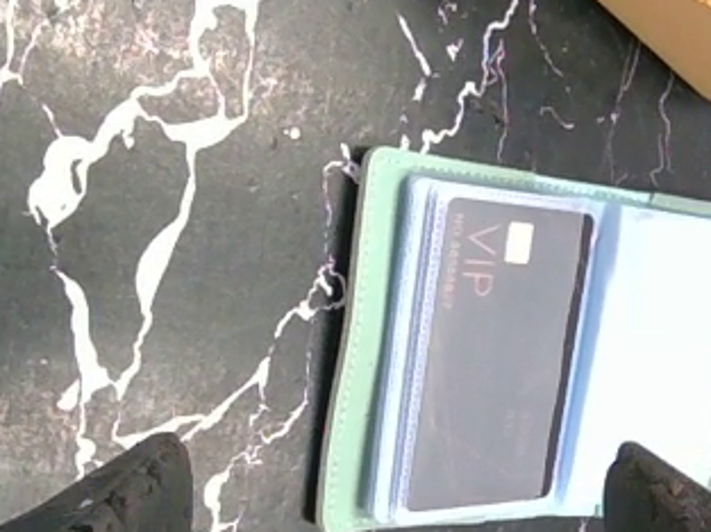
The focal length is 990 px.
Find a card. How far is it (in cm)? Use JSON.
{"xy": [509, 273], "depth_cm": 27.0}
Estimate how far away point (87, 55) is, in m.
0.214
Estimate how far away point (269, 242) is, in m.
0.246
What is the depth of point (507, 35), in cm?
27.1
